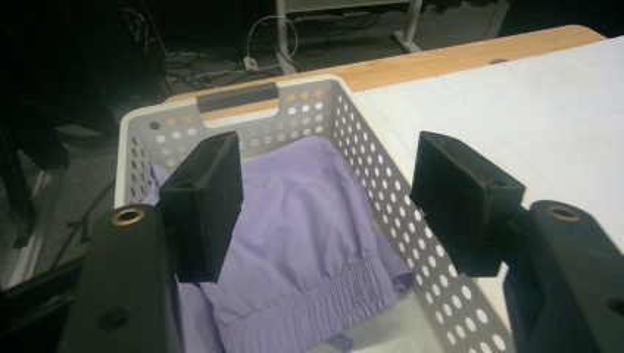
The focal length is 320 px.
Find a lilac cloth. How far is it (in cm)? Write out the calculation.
Position in the image: (312, 269)
Edges: (203, 294), (368, 208)
Size in the image = √((368 − 203)² + (294 − 208)²) = 186 px
Actual size ≈ 14.2 cm
Depth = focal length × actual size / size in the image = 320 × 14.2 / 186 = 24.4 cm
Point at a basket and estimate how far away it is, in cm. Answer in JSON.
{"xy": [165, 128], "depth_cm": 30.3}
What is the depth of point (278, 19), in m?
1.552
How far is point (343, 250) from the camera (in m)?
0.249
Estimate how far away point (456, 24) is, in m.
2.130
